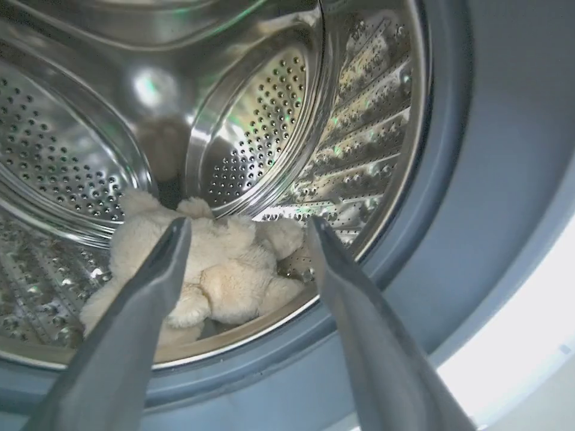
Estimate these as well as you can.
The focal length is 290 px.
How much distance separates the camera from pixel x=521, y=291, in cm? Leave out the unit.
17.2
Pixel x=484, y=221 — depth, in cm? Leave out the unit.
17.5
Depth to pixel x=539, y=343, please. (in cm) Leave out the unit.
22.3
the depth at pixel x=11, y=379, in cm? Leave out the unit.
15.1
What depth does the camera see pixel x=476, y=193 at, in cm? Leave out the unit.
17.5
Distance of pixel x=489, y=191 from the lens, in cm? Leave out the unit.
16.8
